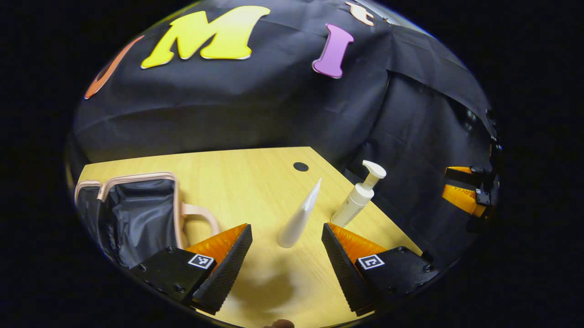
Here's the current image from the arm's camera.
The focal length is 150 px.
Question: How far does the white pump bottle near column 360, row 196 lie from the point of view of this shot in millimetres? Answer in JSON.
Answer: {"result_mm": 240}

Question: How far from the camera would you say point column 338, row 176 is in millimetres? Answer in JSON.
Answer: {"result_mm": 503}

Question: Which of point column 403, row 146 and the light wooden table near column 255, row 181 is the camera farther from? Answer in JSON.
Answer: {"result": "point column 403, row 146"}

